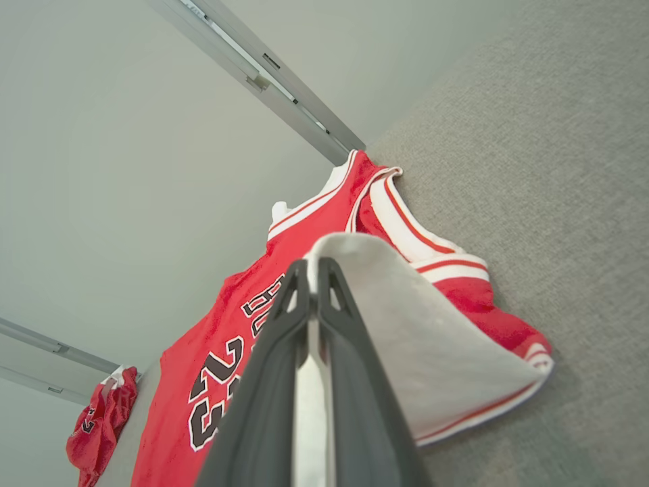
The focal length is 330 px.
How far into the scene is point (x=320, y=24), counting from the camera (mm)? 560
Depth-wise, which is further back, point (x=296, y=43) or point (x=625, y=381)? point (x=296, y=43)
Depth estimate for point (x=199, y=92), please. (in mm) 598
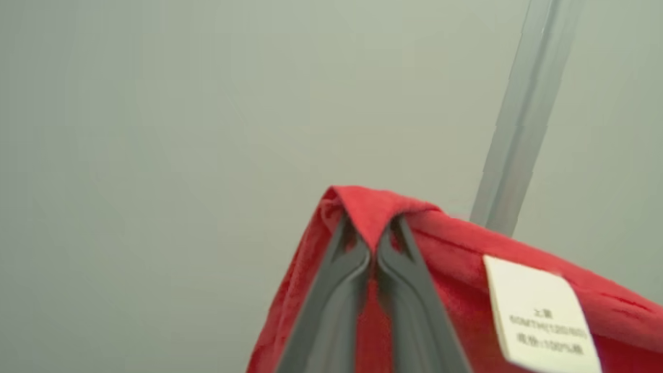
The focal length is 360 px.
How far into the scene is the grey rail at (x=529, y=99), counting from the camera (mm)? 445
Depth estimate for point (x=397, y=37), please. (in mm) 406
